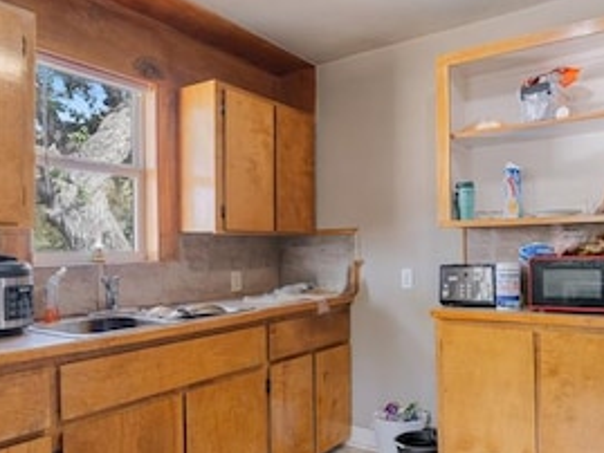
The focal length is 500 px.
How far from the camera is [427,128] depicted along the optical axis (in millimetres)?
2879

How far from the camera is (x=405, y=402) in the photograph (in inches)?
112

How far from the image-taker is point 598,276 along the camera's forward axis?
77.8 inches

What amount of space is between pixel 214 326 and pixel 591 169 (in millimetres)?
1924

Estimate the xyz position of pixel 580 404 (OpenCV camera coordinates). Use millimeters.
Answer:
(1180, 752, 1914)

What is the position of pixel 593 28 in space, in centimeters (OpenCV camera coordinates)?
(127, -85, 206)

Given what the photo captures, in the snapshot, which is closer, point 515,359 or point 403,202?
point 515,359

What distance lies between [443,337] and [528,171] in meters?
0.96

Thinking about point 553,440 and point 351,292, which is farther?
point 351,292

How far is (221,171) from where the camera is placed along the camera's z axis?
2.79 m

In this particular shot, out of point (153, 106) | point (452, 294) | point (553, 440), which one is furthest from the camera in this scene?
point (153, 106)

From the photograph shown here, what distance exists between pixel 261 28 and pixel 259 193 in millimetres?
909

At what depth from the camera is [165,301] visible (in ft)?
9.38

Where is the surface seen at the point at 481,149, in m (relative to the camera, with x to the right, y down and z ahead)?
(1.00, -0.41, 2.64)

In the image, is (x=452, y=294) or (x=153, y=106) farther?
(x=153, y=106)

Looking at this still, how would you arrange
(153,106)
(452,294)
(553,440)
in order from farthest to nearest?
(153,106) → (452,294) → (553,440)

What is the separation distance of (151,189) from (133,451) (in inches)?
55.0

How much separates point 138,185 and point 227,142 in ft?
1.75

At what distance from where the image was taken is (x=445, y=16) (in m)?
2.67

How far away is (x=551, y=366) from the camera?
6.57ft

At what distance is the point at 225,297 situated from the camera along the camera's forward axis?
315 cm

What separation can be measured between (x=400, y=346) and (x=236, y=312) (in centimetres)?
105

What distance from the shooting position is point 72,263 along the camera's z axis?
253 centimetres
